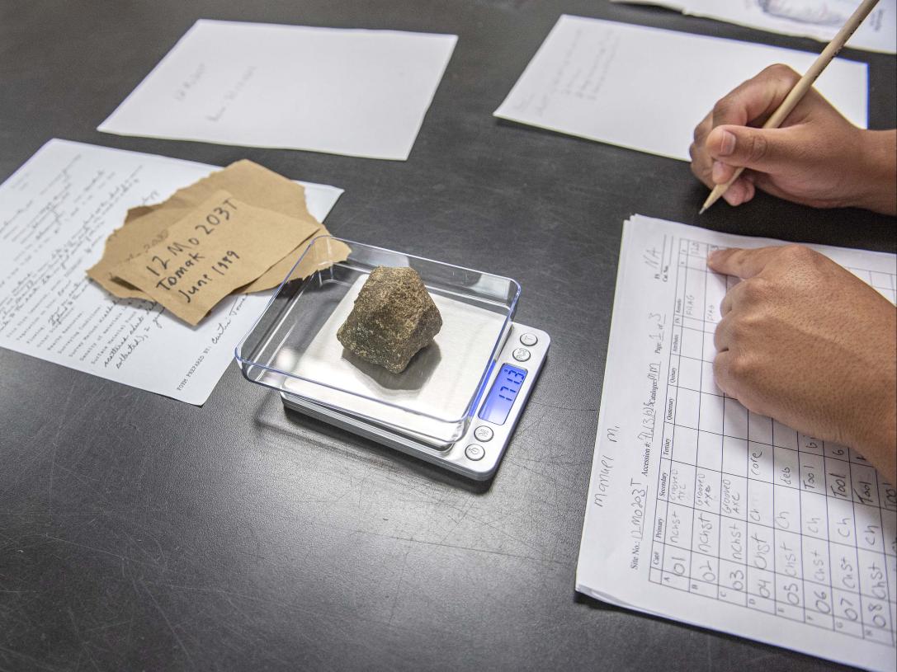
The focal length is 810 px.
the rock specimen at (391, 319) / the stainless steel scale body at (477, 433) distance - 3.1 inches
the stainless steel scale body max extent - 5.4 inches
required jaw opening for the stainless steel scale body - 3.5 inches
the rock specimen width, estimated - 2.2 inches
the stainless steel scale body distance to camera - 17.5 inches
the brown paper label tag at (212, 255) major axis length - 4.9 inches
